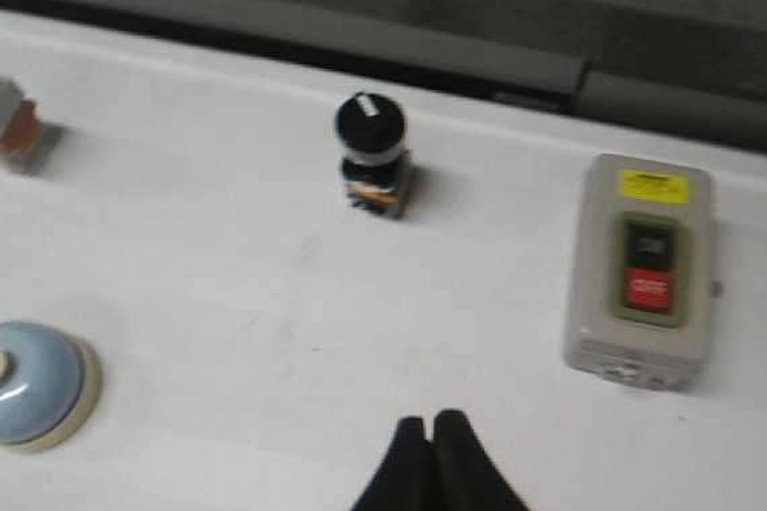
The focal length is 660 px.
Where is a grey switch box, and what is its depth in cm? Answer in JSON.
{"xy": [638, 330], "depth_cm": 29.3}
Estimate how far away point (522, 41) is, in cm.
34.5
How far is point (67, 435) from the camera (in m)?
0.316
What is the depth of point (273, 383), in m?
0.330
